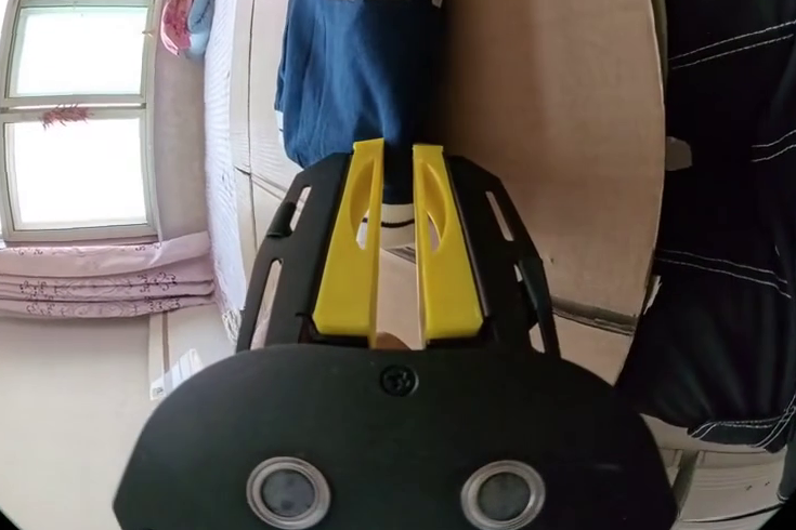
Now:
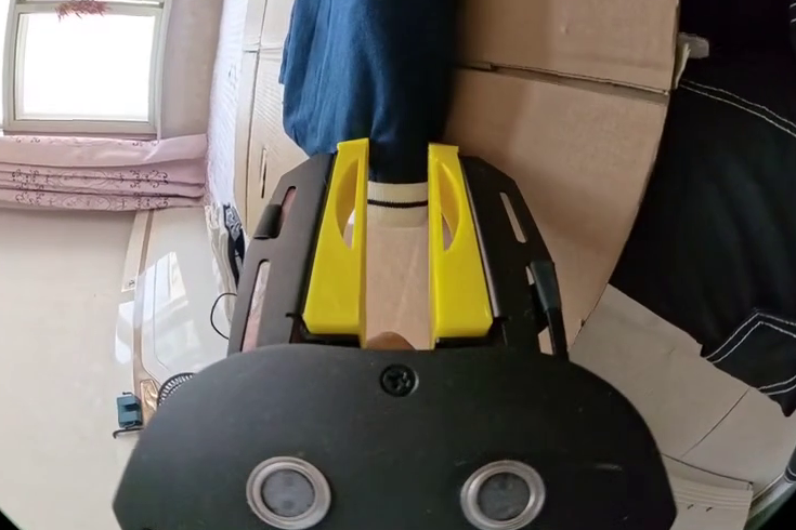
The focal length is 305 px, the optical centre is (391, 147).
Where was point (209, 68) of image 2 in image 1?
[201, 164]
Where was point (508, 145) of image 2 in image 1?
[569, 162]
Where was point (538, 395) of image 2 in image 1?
on the gripper
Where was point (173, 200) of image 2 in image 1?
[185, 300]
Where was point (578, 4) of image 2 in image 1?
out of view
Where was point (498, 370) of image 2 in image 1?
on the gripper
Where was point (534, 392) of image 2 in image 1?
on the gripper
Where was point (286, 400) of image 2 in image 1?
on the gripper
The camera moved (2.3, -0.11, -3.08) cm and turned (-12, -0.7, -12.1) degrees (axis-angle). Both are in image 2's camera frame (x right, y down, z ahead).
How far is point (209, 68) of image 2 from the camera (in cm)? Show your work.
Same point in image 1: (201, 164)
Lens distortion: too large to triangulate
Depth by eye ≈ 211.9 cm
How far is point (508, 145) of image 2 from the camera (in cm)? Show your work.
Same point in image 1: (569, 162)
Lens distortion: too large to triangulate
Depth by eye ≈ 16.9 cm
